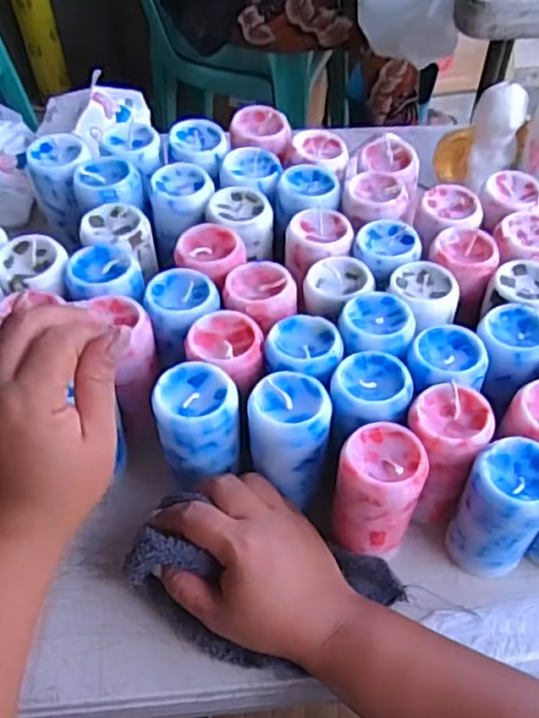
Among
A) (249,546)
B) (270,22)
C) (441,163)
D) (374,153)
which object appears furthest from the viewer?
(270,22)

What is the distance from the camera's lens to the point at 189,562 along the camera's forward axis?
361 mm

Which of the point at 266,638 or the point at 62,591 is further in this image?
the point at 62,591

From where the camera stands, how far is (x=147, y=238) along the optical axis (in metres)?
0.51

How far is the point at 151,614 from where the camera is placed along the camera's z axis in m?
0.39

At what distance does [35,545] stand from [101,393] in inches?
3.23

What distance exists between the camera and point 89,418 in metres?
0.33

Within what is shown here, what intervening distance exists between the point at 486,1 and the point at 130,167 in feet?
2.27

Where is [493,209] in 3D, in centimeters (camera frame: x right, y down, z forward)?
(17.5, -11.1, 52.3)

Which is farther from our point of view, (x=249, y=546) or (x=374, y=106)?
(x=374, y=106)

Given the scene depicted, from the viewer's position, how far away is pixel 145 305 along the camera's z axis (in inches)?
17.79

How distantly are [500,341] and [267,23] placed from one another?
1168 millimetres

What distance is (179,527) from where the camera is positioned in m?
0.37

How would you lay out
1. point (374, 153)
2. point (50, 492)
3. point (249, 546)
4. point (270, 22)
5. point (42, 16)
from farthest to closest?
1. point (42, 16)
2. point (270, 22)
3. point (374, 153)
4. point (249, 546)
5. point (50, 492)

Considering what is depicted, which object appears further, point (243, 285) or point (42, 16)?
point (42, 16)

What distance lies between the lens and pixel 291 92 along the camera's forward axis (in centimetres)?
149.3

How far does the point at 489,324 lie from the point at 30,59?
2.03 m

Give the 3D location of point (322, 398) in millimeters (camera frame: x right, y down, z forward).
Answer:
(32, 27, 389)

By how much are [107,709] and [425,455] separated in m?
0.24

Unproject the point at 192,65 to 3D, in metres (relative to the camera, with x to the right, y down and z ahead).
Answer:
(-0.161, -0.608, 1.547)

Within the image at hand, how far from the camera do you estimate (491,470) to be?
354mm

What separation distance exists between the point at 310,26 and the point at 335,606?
4.280 feet

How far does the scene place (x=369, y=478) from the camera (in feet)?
1.14
